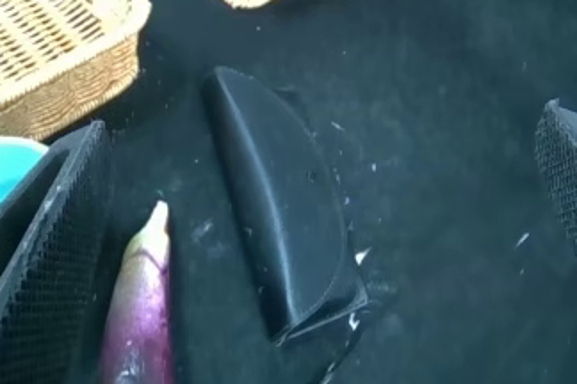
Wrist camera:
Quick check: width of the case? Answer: It measures about 2.7 inches.
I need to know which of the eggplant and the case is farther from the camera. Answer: The more distant is the case.
